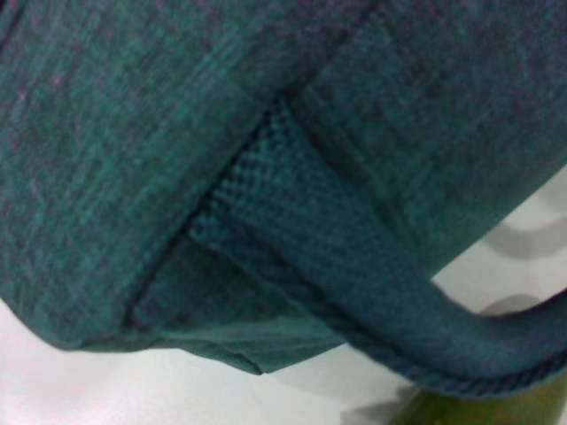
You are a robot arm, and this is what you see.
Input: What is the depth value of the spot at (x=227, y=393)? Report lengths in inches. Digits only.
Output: 9.3
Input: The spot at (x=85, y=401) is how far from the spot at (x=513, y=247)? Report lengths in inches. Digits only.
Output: 7.7
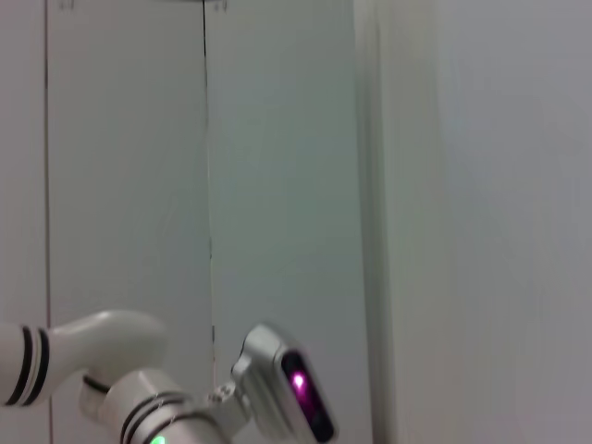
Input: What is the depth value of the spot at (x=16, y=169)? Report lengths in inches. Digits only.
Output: 50.1
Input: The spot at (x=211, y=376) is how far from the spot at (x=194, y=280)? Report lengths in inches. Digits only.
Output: 8.8
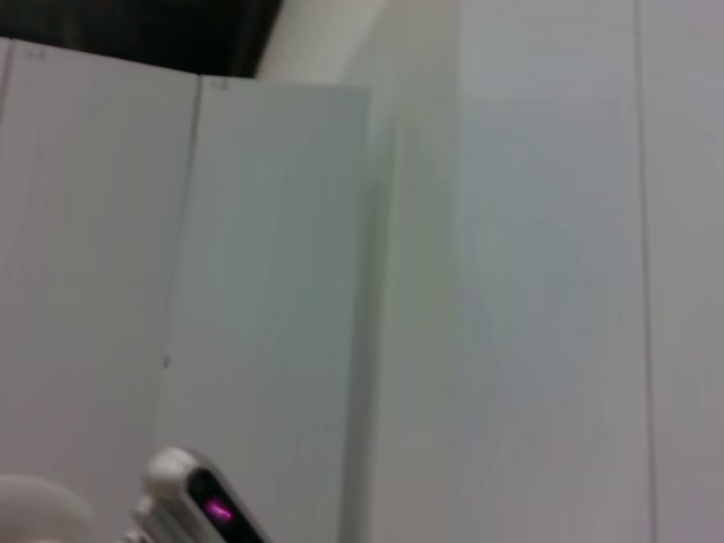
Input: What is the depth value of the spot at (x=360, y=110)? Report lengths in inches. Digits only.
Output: 56.4
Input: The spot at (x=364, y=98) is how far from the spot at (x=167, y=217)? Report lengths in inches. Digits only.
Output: 18.5
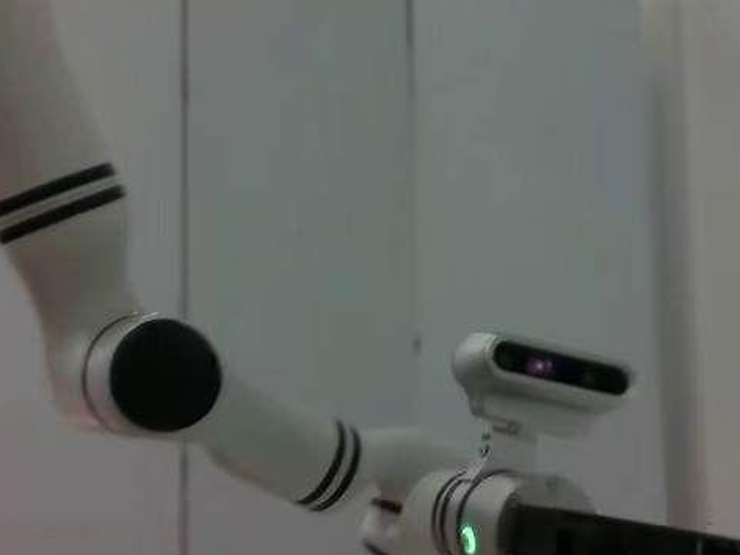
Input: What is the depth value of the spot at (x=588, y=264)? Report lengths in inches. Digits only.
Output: 56.9
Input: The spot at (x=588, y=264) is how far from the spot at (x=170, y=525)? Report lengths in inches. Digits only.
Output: 29.1
